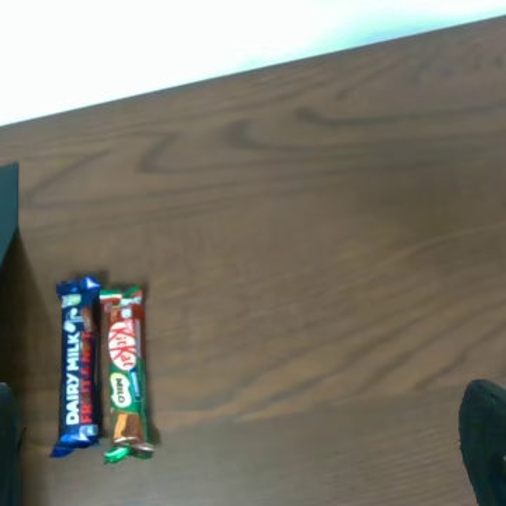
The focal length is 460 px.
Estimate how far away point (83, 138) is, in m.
0.493
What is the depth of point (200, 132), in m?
0.474
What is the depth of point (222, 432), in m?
0.362
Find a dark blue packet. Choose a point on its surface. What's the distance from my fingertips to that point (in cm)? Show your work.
Where the fingertips would meet: pixel (230, 418), depth ≈ 9.5 cm
Dark blue packet: pixel (78, 293), depth ≈ 40.5 cm
Ahead = object depth − fingertip depth = 40.5 − 9.5 = 31.0 cm
Right of the fingertips ≈ -13.6 cm
Down from the fingertips ≈ 0.3 cm
Straight-line distance = √(ahead² + right² + down²) = √(31.0² + (-13.6)² + 0.3²) = 33.9 cm
